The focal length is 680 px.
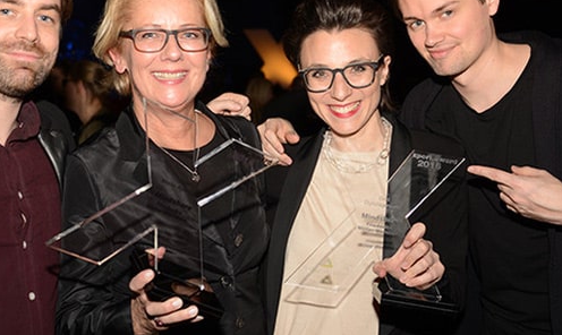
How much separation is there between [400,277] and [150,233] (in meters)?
0.73

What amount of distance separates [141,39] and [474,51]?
3.72ft

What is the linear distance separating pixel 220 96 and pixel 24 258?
996 millimetres

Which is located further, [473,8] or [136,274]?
[473,8]

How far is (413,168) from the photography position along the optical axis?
2.02 metres

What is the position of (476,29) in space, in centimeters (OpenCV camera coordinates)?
(68, -48, 237)

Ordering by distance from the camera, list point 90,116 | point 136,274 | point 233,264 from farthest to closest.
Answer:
point 90,116, point 233,264, point 136,274

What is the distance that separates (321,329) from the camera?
7.19 feet

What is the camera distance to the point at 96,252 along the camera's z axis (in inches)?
70.1

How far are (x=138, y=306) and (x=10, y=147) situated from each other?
669 millimetres

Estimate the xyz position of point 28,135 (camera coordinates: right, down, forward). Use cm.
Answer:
(-81, -10, 214)

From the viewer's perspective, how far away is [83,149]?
2.09 m

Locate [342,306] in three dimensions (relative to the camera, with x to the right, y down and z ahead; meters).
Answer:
(0.20, 0.45, 2.20)

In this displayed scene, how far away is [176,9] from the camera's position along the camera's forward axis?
216cm

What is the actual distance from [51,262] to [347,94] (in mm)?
1089

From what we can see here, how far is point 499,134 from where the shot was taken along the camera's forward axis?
2.41 metres

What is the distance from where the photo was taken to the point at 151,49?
7.00ft

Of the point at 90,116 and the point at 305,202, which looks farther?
the point at 90,116

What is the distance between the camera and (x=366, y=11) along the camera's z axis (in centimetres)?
233

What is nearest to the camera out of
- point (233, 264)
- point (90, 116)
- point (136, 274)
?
point (136, 274)

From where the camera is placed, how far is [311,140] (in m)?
2.48

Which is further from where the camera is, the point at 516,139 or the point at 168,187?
the point at 516,139

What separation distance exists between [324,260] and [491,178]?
1.87ft
